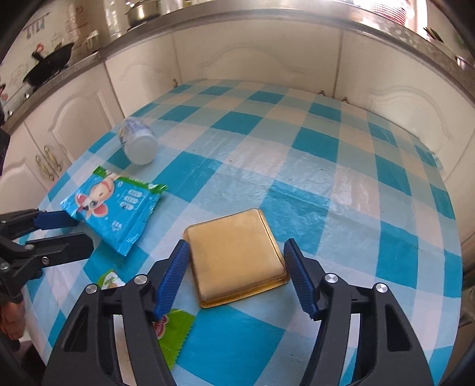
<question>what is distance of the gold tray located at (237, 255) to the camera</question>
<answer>I'd say 0.115 m.</answer>
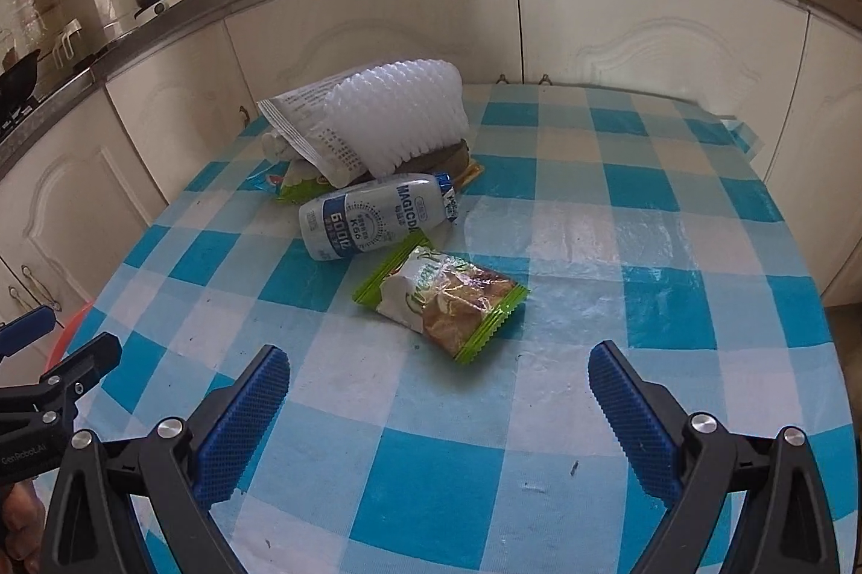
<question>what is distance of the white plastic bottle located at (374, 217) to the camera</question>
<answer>I'd say 0.212 m.</answer>
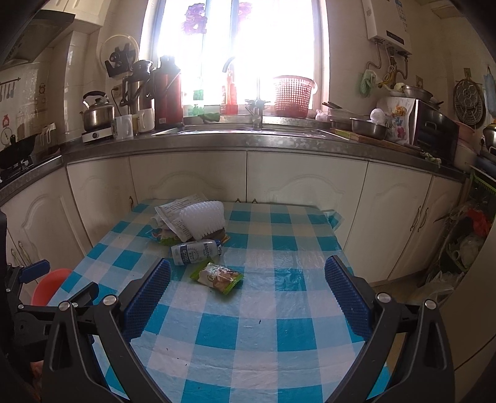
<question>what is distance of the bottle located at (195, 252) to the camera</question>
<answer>I'd say 0.333 m.</answer>
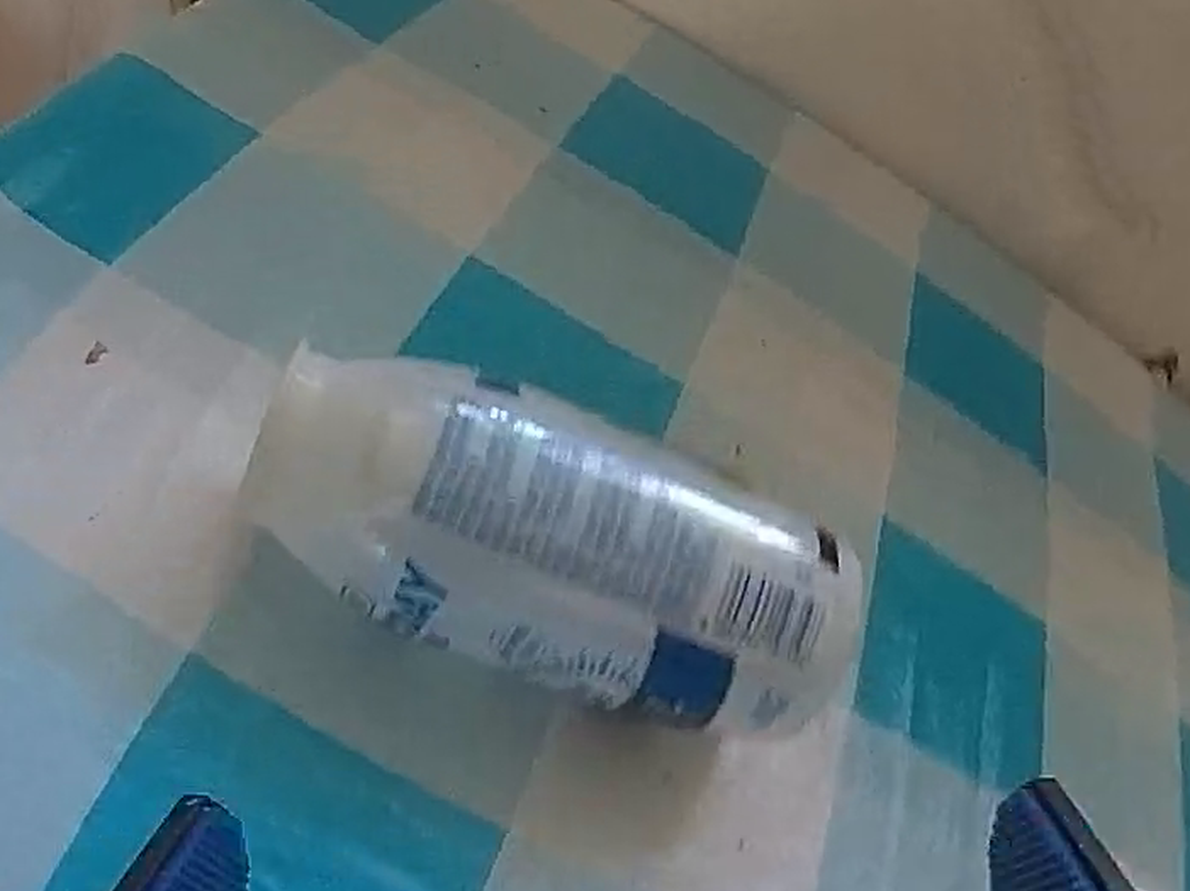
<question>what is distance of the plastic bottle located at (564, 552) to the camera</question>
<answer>I'd say 0.142 m.</answer>
